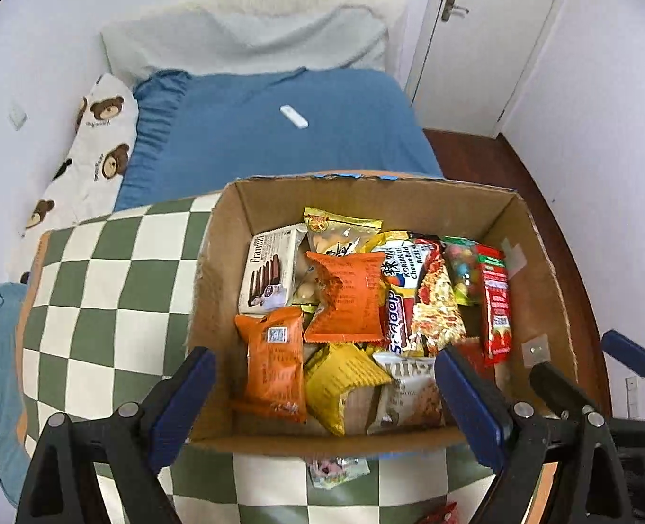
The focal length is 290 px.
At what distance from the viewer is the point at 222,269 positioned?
0.270m

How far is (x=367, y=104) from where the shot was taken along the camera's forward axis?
108.1 cm

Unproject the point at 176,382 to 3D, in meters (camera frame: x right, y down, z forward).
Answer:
(-0.048, 0.039, 0.081)

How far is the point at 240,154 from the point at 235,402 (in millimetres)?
856

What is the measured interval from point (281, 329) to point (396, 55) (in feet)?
5.048

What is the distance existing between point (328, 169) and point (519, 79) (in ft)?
5.448

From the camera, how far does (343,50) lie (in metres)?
1.152

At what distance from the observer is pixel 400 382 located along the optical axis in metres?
0.236

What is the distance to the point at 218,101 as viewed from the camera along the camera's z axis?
3.422 feet

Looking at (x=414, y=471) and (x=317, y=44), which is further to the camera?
(x=317, y=44)

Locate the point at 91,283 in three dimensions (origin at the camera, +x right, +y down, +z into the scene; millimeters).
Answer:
(-318, 29, 307)

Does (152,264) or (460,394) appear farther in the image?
(152,264)

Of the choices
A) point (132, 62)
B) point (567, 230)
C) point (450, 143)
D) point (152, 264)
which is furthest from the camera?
point (450, 143)

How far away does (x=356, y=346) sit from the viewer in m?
0.274

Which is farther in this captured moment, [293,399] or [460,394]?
[293,399]

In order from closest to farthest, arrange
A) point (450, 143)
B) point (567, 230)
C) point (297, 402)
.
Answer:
point (297, 402), point (567, 230), point (450, 143)

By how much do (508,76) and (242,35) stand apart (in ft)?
5.341

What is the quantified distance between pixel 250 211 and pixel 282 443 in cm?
23.8

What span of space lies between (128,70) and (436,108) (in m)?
1.854

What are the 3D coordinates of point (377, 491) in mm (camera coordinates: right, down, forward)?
(57, 237, 229)

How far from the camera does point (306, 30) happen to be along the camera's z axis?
3.410 feet

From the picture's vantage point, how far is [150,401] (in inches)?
2.78

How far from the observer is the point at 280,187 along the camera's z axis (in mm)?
287
